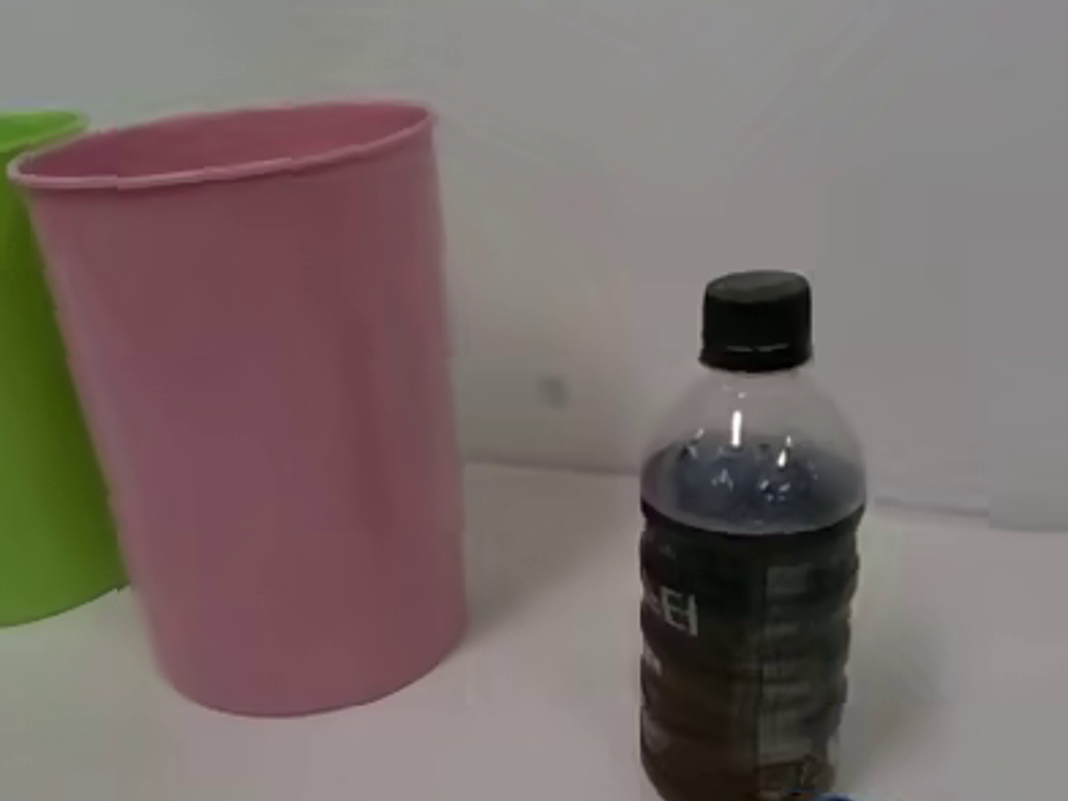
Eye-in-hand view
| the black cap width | 3cm |
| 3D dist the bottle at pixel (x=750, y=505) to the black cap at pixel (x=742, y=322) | 5cm |
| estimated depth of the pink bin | 38cm |
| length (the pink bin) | 26cm |
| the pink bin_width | 14cm |
